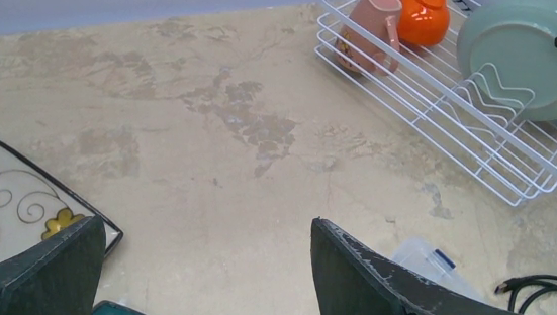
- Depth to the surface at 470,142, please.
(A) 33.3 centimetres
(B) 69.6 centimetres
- B
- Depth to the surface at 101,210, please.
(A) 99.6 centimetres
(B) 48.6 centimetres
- B
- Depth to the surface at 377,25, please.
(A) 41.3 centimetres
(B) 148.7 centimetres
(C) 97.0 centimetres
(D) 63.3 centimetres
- D
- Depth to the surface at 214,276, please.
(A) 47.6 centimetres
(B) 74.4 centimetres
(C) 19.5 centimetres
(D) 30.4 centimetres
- A
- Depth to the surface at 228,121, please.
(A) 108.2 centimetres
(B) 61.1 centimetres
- B
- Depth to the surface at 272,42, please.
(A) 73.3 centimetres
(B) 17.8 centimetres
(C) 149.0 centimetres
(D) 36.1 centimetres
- A
